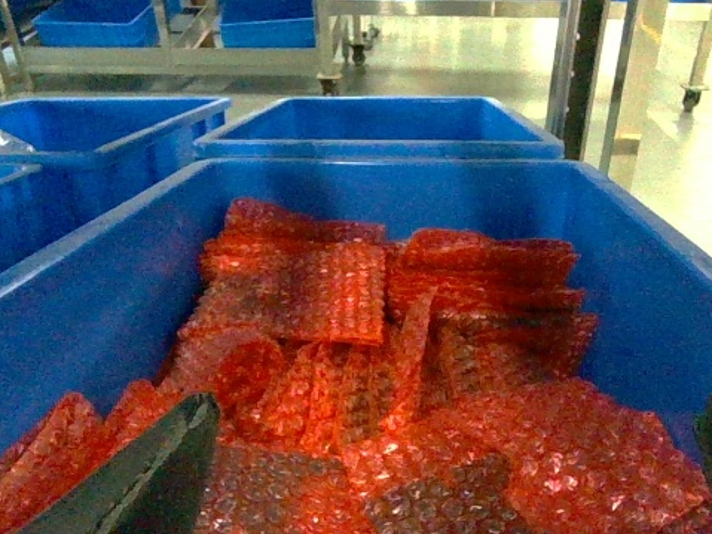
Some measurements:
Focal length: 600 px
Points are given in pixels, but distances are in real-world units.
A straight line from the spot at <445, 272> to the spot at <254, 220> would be 0.168 metres long.
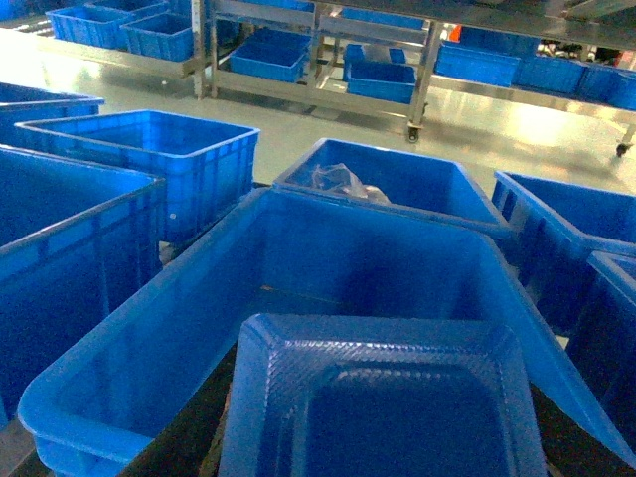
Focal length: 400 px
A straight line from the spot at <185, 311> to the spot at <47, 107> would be 0.831 metres long.
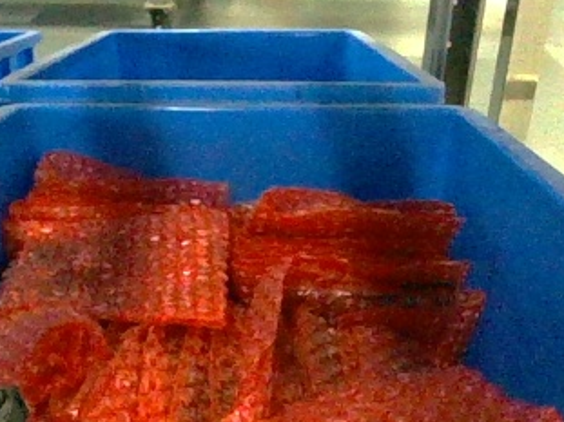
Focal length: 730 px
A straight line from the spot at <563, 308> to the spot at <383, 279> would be 0.132 metres long.
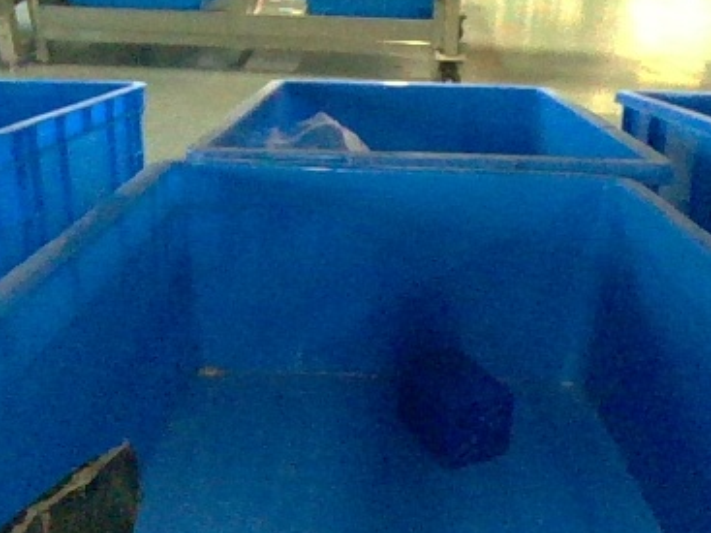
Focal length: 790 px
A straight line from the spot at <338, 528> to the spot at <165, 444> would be 0.134 metres long.
